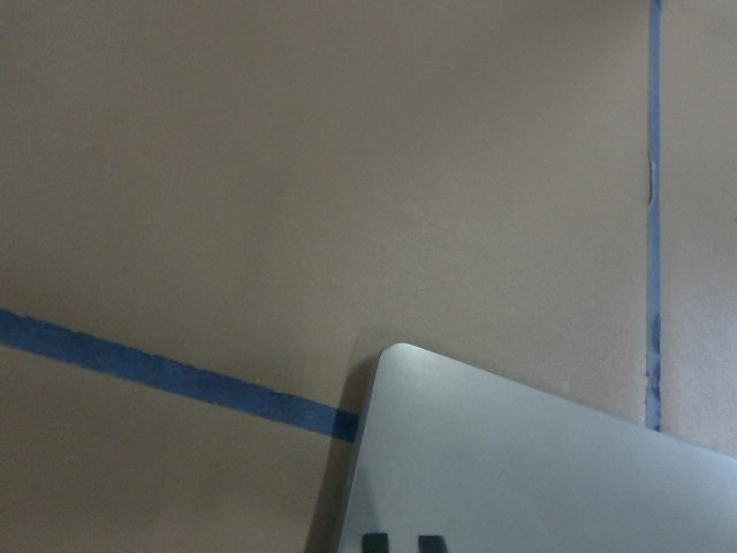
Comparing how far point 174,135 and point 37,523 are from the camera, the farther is point 174,135.
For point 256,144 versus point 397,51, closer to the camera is point 256,144.
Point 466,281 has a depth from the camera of 234mm.
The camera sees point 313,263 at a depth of 206mm.
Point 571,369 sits 246mm from the camera.
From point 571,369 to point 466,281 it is 65mm.
